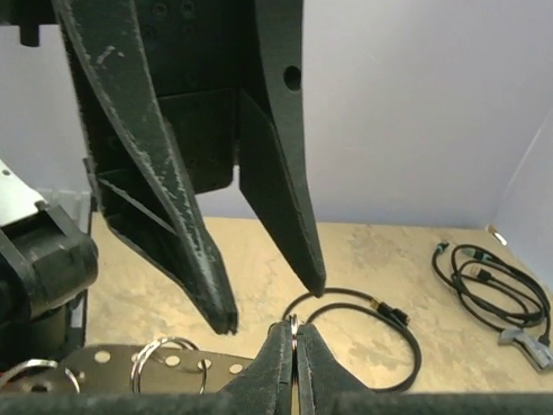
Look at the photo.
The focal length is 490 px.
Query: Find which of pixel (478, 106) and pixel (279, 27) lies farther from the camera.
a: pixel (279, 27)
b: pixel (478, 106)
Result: b
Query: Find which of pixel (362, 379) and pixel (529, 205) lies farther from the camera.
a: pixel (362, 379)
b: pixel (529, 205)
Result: b
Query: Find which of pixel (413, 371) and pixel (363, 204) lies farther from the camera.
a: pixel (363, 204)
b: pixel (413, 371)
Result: a
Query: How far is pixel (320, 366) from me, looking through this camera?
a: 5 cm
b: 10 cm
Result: b
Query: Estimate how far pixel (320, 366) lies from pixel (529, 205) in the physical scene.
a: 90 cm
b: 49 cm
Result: a
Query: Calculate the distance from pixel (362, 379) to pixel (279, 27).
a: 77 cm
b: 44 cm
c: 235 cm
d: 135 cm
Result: b
